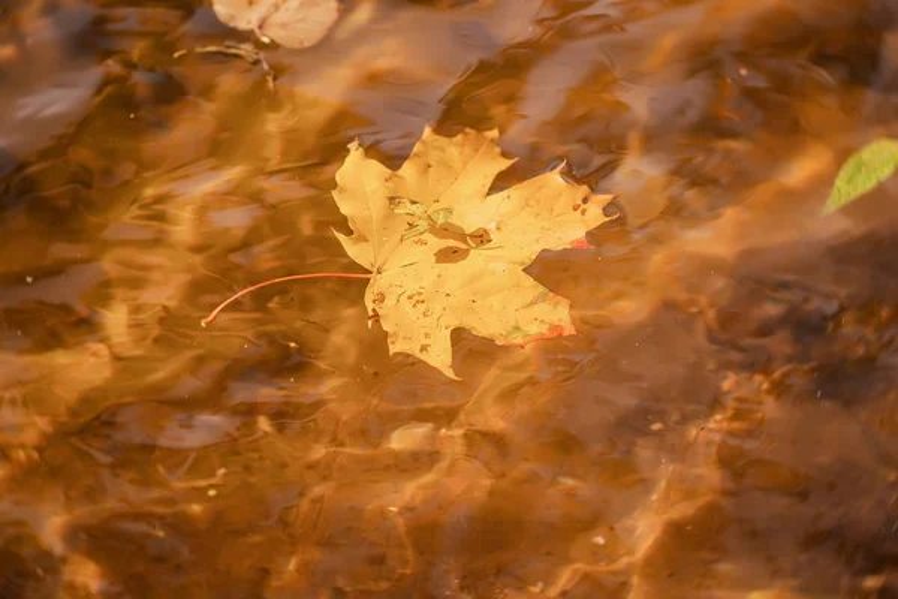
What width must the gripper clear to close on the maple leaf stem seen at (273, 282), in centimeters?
Maybe 0.2 centimeters.

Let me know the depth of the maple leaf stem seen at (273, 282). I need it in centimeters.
It's about 46.9 centimeters away.

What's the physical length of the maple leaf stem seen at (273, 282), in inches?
close to 3.0 inches

